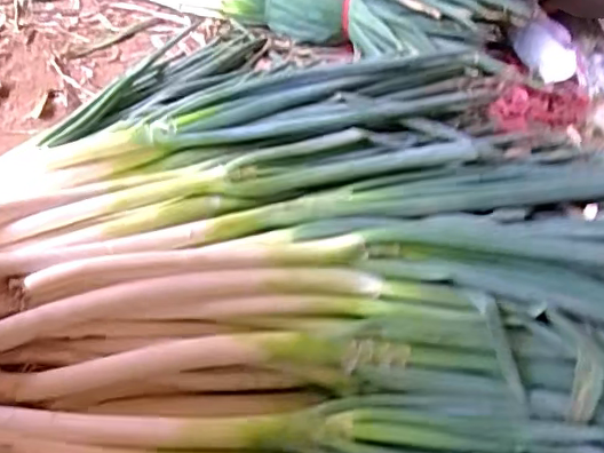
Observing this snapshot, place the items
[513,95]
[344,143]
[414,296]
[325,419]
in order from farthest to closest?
1. [513,95]
2. [344,143]
3. [414,296]
4. [325,419]

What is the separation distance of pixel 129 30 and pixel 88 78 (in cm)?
23.1

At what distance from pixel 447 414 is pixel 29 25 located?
1.071 metres

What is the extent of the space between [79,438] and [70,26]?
963 millimetres

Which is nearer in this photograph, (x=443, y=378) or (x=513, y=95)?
(x=443, y=378)

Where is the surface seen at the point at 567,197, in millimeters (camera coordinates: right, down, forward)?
(284, -33, 720)

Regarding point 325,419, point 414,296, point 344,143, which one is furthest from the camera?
point 344,143

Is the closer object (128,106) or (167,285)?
(167,285)

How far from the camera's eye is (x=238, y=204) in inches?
25.81

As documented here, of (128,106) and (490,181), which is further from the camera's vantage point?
(128,106)

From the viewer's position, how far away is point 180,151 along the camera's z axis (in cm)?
72.4

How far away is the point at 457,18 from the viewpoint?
120.0 centimetres

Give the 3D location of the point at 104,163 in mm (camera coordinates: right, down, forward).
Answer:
(-218, -70, 681)

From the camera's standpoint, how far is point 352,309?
62.2cm

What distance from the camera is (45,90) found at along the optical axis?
1.011 meters

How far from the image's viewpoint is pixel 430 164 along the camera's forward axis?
0.716 metres

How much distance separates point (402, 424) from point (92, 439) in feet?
0.849

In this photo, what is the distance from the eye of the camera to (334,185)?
2.263 feet

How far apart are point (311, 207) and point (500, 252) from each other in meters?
0.183

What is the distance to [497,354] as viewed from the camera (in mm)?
620

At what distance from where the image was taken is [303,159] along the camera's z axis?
69.2 centimetres

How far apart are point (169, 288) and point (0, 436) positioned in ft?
0.600

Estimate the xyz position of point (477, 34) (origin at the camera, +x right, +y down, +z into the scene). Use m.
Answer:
(0.332, -0.368, 1.236)
